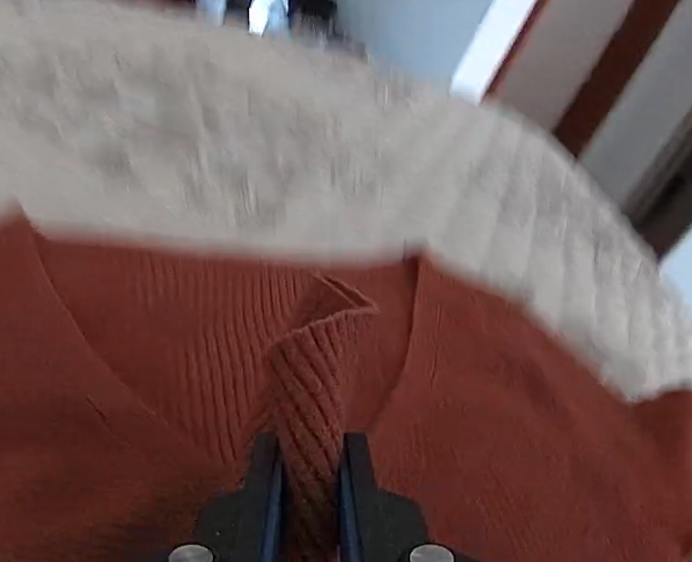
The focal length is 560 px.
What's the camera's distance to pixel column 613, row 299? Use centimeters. About 34.6 cm from the camera.
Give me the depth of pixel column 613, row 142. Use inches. Around 104.5 in.
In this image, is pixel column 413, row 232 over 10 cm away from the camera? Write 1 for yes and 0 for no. 1
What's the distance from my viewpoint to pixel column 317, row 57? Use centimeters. That's 43.3 cm.
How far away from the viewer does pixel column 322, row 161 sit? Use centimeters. That's 31.3 cm.
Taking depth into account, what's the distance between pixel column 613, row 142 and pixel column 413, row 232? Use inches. Straight line: 110.8 in.
